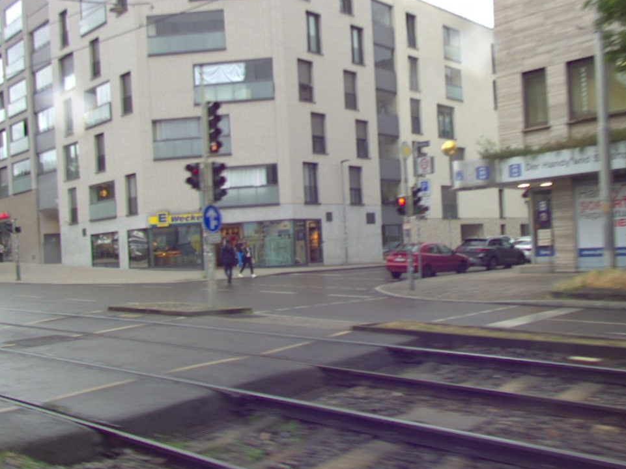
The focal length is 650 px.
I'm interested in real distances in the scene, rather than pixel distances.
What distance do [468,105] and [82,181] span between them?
28.5 meters

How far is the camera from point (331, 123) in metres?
38.3

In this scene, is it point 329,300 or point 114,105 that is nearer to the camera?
point 329,300

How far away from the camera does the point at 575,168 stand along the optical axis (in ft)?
67.2

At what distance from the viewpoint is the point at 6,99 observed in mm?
50059

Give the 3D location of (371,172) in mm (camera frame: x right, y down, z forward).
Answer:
(3649, -3740, 40726)

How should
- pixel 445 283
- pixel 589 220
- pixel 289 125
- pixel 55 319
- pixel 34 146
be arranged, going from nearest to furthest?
pixel 55 319 → pixel 445 283 → pixel 589 220 → pixel 289 125 → pixel 34 146

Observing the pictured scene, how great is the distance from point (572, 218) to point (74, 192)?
32880 mm

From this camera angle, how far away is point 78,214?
42283 millimetres

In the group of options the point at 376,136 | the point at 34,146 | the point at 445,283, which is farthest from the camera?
the point at 34,146

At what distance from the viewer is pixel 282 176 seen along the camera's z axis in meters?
35.8

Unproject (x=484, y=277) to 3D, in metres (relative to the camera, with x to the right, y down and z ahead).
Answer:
(4.86, 1.18, 18.39)

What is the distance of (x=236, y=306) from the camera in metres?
12.2

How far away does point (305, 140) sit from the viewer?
121 ft

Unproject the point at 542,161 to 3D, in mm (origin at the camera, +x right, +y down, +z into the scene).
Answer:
(7121, -2208, 20251)

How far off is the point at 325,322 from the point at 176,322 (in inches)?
95.6

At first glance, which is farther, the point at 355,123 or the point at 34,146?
the point at 34,146

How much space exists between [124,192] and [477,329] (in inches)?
1274

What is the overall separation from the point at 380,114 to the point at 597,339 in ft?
116

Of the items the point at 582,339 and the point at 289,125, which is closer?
the point at 582,339

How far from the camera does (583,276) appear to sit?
1535cm

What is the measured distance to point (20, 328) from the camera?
33.8ft

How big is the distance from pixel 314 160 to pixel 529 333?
29.7 meters
